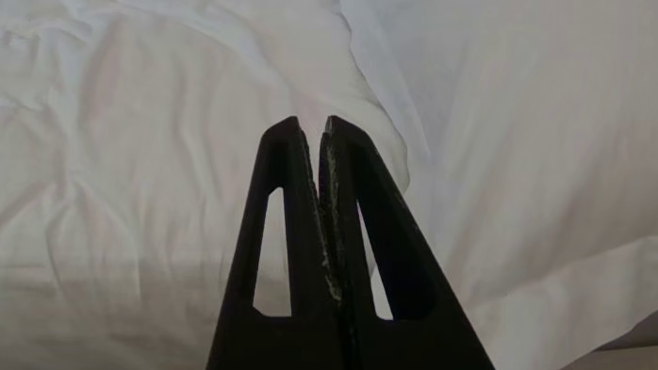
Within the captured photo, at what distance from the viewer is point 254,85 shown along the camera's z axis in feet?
1.791

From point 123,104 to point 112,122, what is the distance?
0.025 metres

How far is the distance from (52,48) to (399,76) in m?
0.339

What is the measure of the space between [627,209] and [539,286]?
0.067 metres

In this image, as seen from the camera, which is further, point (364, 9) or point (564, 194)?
point (364, 9)

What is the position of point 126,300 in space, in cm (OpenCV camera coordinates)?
(-15.2, 8.6, 44.4)

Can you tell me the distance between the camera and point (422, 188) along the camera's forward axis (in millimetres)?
450

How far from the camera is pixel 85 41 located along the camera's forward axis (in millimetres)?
576

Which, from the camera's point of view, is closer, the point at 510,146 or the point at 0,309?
the point at 510,146

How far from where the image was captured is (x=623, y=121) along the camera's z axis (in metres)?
0.357

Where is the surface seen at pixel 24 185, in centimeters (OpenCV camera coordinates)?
(-23.8, 0.0, 45.5)

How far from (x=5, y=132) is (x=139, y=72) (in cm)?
12.9

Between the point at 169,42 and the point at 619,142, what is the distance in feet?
1.347

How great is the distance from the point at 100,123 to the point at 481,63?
1.022 feet

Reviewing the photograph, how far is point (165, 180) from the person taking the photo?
0.472 metres

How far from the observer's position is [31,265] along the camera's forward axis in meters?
0.431

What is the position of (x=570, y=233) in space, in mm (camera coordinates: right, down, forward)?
(141, 28, 372)

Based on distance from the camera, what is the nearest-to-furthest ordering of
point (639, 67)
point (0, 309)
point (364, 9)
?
point (639, 67)
point (0, 309)
point (364, 9)

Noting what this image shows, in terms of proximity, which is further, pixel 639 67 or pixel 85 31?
pixel 85 31

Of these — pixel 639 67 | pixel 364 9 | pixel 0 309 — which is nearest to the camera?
pixel 639 67

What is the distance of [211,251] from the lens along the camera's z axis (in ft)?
1.482

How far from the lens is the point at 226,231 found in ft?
1.498

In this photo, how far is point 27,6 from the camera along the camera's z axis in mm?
620
